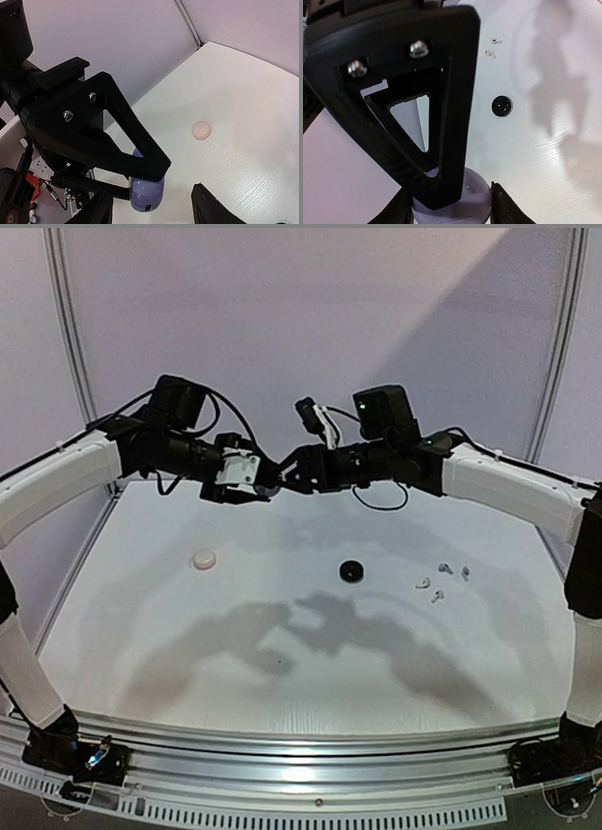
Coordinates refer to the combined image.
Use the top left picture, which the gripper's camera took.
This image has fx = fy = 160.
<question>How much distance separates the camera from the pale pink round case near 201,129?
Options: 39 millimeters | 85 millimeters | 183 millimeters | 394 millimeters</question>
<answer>394 millimeters</answer>
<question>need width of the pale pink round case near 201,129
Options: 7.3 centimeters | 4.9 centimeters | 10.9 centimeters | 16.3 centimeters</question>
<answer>4.9 centimeters</answer>
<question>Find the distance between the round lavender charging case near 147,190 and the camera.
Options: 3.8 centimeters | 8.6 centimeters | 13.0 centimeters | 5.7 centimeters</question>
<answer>8.6 centimeters</answer>
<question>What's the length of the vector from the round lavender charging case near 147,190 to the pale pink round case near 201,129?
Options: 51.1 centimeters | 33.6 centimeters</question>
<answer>33.6 centimeters</answer>
